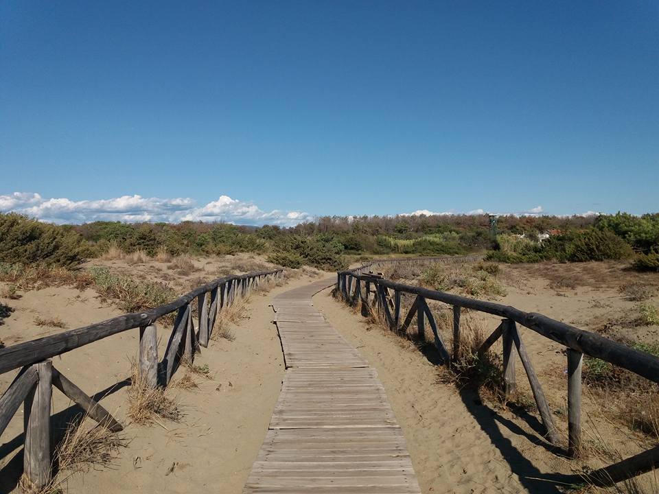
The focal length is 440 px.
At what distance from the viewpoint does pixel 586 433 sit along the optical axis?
397 cm

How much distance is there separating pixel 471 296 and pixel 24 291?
1277cm

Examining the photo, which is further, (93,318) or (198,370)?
(93,318)

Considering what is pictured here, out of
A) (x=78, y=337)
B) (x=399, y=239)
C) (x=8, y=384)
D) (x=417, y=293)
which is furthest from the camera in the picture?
(x=399, y=239)

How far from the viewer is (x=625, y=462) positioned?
2895mm

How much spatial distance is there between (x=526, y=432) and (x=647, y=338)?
202 inches

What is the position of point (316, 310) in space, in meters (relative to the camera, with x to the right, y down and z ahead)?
(-0.40, 1.98, 13.85)

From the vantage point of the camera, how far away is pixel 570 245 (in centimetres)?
2436

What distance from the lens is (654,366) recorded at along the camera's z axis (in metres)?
2.84

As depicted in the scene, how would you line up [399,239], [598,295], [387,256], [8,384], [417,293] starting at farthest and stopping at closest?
[399,239], [387,256], [598,295], [417,293], [8,384]

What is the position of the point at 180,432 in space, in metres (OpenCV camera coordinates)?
(-1.58, 1.98, 4.73)

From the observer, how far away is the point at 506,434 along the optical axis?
4.54 m

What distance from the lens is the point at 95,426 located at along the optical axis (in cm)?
407

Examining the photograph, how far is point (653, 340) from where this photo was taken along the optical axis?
7.80 metres

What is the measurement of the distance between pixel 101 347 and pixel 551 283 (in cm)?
1712

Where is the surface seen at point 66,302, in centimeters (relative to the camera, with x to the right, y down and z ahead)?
(-566, 119, 955)

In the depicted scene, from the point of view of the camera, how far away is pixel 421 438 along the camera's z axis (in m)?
4.89

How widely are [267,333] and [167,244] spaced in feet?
58.1

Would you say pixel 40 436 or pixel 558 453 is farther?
pixel 558 453

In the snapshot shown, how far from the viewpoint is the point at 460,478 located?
3.95 meters

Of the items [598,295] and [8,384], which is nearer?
[8,384]

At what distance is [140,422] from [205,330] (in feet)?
12.5

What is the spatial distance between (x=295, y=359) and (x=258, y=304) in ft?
28.4
